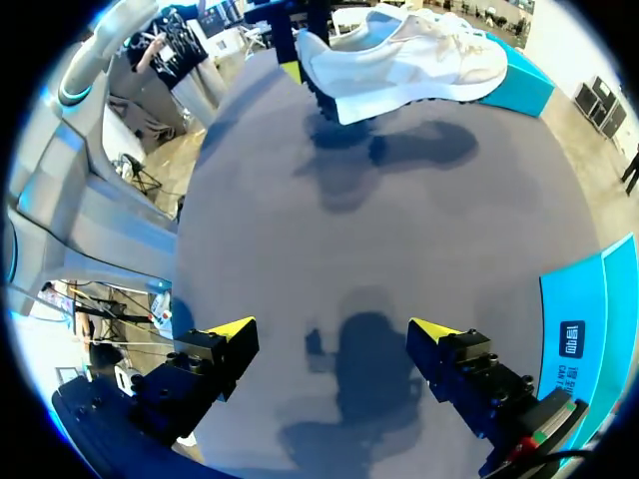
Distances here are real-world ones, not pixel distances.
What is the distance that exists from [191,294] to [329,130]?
1.263 feet

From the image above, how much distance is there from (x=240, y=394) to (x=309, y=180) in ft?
1.17

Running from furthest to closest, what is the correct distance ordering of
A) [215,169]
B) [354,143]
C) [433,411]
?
1. [215,169]
2. [354,143]
3. [433,411]

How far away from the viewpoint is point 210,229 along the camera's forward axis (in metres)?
0.33

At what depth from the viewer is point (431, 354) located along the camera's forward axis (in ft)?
0.27

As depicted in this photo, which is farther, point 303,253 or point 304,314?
point 303,253

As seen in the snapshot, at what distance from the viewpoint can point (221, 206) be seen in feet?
1.10

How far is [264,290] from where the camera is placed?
0.915 feet

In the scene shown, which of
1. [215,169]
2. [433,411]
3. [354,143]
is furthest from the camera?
[215,169]

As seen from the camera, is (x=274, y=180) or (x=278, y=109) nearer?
(x=274, y=180)

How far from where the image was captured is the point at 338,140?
33.4 centimetres

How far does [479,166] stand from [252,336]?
15.51 inches

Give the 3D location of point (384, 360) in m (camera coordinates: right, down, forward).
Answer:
(0.064, 0.145, 0.229)

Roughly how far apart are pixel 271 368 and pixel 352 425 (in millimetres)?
140

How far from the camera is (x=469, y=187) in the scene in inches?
10.76

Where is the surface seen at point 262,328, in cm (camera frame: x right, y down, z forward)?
(-9.9, 11.6, 26.4)

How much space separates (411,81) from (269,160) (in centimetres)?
27.3

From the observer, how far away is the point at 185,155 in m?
1.60

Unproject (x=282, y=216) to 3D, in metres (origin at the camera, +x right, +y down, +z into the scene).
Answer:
(-0.077, -0.044, 0.307)

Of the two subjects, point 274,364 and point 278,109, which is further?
point 278,109

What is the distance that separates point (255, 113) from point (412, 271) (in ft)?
1.57

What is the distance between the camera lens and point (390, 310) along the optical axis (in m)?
0.25

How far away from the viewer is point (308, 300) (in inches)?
10.48
